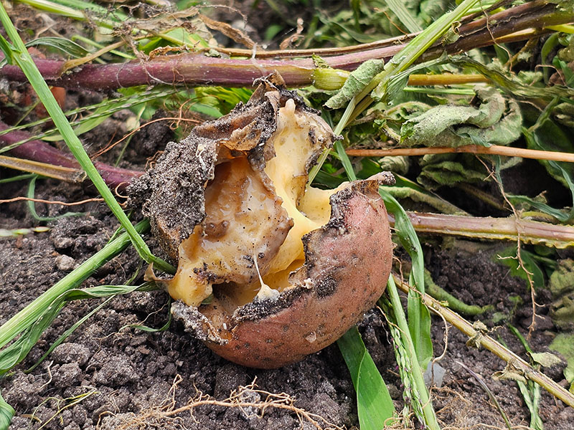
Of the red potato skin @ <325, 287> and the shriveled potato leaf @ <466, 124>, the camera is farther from the shriveled potato leaf.
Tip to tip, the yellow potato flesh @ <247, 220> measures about 0.064 meters.
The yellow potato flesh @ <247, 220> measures 0.033 meters across.
